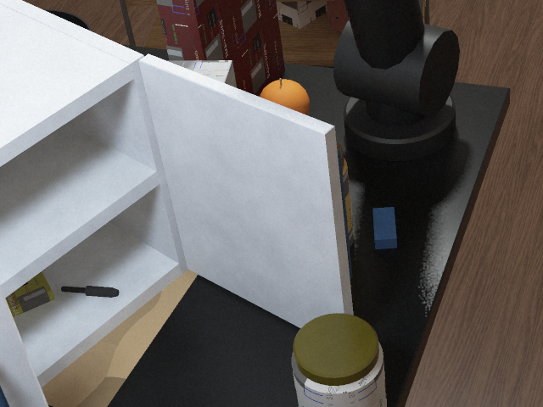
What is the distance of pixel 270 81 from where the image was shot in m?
1.478

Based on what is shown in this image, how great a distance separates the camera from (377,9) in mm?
1193

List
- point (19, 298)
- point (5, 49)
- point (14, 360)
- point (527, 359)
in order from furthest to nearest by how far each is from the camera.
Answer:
point (527, 359) → point (19, 298) → point (5, 49) → point (14, 360)

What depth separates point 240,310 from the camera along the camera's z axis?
1.177m

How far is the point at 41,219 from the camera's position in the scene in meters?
1.094

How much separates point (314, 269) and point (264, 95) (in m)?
0.388

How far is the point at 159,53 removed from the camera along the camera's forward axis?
62.57 inches

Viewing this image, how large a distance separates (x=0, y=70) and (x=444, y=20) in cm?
187.8

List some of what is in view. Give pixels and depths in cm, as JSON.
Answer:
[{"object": "plug", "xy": [92, 291], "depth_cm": 118.7}, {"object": "block", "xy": [384, 228], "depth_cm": 122.7}]

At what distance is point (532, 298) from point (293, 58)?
2.163 ft

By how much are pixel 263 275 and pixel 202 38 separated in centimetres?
31.9

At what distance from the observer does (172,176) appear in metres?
1.133

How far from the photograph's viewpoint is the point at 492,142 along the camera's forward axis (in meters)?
1.357

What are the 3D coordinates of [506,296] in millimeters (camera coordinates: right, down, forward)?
(441, 174, 2026)

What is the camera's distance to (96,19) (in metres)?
2.978

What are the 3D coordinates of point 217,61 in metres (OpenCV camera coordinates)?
(-0.062, -0.164, 1.245)

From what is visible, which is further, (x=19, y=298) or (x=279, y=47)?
(x=279, y=47)

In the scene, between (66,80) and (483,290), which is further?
(483,290)
